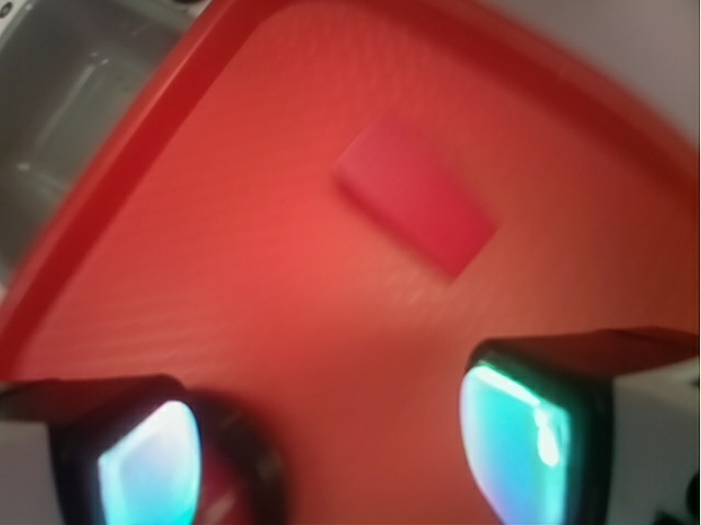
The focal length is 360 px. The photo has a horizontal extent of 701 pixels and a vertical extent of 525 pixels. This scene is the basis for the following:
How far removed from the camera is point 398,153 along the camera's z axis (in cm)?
16.2

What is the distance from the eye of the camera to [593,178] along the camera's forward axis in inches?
6.03

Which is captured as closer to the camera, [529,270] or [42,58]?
[529,270]

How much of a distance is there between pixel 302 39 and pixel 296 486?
0.214 m

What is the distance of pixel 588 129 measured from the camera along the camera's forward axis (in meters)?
0.155

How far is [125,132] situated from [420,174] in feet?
0.469

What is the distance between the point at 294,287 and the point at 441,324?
67mm

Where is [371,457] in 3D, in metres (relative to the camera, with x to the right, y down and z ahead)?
(0.016, 0.079, 0.148)

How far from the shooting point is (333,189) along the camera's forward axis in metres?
0.169

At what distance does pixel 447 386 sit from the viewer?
0.487 ft

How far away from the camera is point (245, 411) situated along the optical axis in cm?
15.7

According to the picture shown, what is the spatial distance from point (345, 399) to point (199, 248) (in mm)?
97

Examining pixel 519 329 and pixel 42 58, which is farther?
pixel 42 58

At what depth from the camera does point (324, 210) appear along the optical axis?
0.168 metres

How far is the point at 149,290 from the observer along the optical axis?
17.2 centimetres

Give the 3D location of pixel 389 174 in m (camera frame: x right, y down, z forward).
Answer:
(0.025, -0.042, 0.161)

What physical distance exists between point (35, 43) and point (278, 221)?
0.892 feet

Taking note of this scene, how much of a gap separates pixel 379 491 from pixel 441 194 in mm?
129

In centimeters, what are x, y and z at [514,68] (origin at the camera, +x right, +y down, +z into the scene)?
(8.3, -9.2, 15.9)

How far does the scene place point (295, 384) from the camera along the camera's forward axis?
0.157 meters
